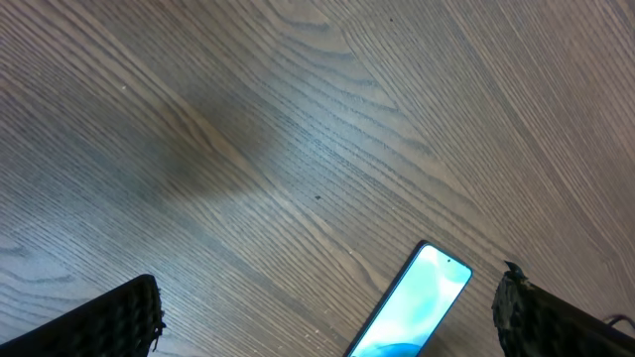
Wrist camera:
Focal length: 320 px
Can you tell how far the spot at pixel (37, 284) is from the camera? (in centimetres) About 24.7 centimetres from the camera.
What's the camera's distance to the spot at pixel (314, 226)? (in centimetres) Roughly 29.4 centimetres.
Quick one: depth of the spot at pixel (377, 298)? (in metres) I'd say 0.330 metres.
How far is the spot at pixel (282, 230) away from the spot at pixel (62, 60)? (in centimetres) 20.4 centimetres
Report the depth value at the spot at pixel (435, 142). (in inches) Roughly 12.1 inches.
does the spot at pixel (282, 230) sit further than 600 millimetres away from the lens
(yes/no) No.
